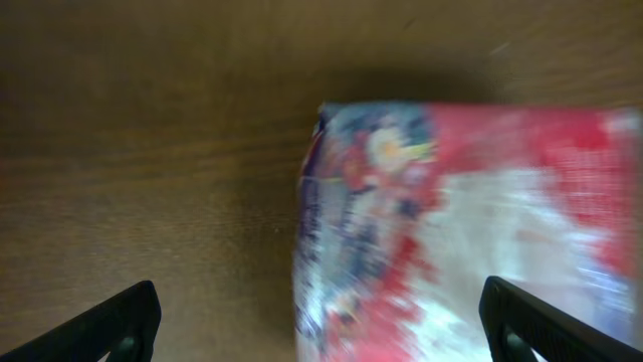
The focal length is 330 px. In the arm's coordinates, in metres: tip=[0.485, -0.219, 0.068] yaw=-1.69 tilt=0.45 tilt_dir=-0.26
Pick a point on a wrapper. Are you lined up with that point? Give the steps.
Wrapper: at (458, 194)
Where the gripper would land: (315, 274)
Offset right in the picture ≈ 0.051 m
Offset up in the picture ≈ 0.030 m
Picture right, in the arm's axes = (cos(yaw), sin(yaw)) = (cos(-1.69), sin(-1.69)) = (-0.119, -0.993)
Picture up, in the arm's axes = (-sin(yaw), cos(yaw)) = (0.993, -0.119)
Move = offset right × picture right + offset up × picture up = 0.051 × (-0.119, -0.993) + 0.030 × (0.993, -0.119) = (0.024, -0.054) m
Target = tip + move = (0.485, -0.219) + (0.024, -0.054) = (0.509, -0.273) m
Distance to move = √(0.024² + (-0.054)²) = 0.059 m
Lined up (within 0.02 m)? 0.059 ≥ 0.02, so no
